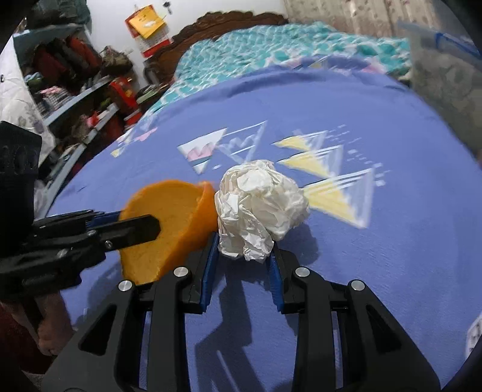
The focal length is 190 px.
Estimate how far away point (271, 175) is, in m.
0.102
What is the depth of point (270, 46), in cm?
109.2
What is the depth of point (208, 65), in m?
1.117
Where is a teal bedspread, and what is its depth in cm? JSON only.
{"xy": [248, 53], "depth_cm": 99.6}
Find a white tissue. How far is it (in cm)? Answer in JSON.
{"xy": [260, 203], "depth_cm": 9.1}
